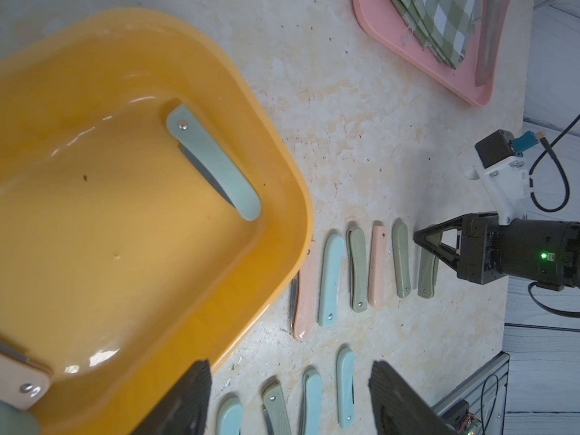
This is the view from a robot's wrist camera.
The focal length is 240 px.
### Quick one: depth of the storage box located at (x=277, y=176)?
18.3 cm

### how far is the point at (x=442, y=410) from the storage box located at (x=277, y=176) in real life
52.9 cm

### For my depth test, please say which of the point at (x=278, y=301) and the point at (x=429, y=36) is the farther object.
The point at (x=429, y=36)

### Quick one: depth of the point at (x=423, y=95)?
35.5 cm

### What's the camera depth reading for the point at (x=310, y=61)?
24.9 cm

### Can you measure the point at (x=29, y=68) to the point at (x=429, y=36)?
40.2 cm

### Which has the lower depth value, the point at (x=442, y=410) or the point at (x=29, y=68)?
The point at (x=29, y=68)

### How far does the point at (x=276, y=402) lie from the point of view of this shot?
24.6 cm

